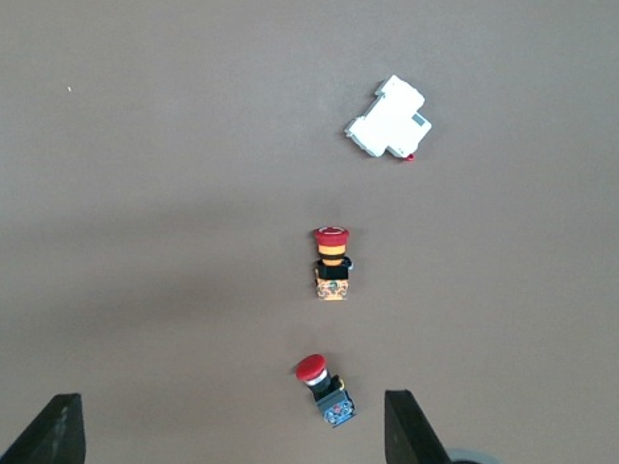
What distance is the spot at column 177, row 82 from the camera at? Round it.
Estimated at 21 in.

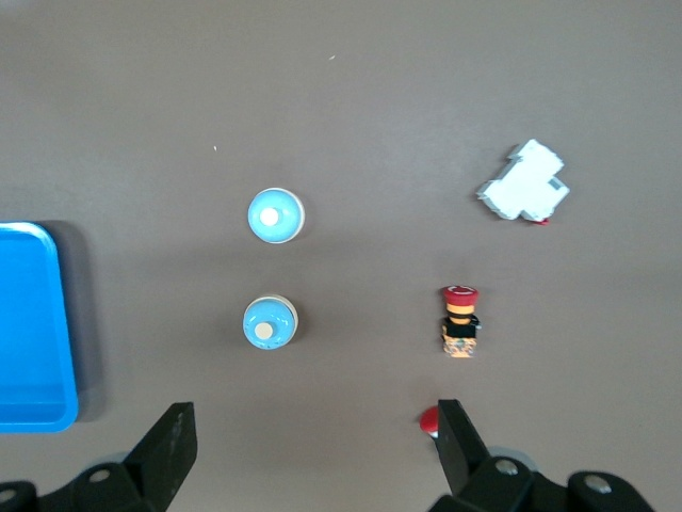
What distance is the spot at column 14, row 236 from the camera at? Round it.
Estimated at 20 in.

